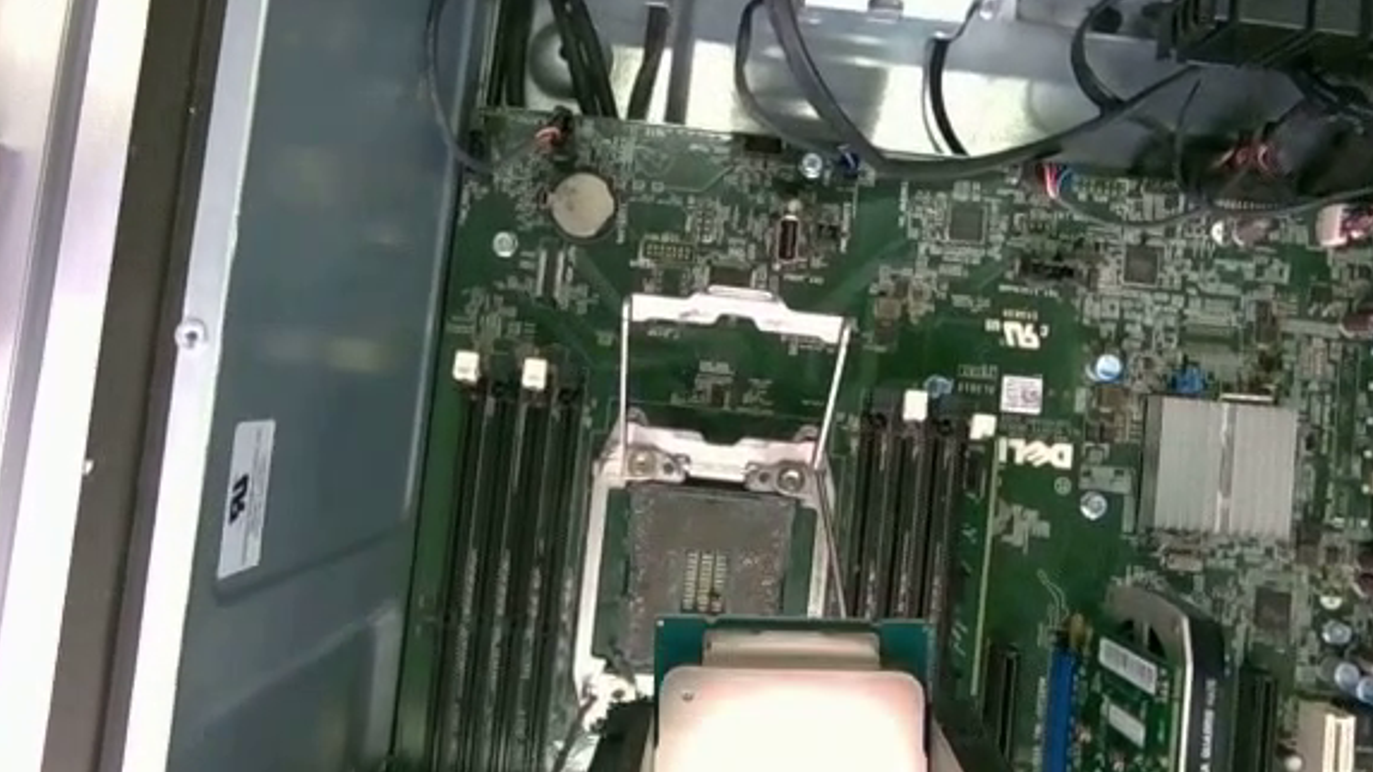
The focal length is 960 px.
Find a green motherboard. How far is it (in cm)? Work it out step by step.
Pixel: (1005, 449)
Endpoints: (426, 462), (1354, 558)
Span in the image = sqrt((1354 - 426)^2 + (558 - 462)^2) = 933 px
True span: about 29.8 cm
Depth = focal length * true span / span in the image = 960 * 29.8 / 933 = 30.7 cm
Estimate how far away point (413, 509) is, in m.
0.29
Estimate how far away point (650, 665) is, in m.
0.29
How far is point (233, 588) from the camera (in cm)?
18.5
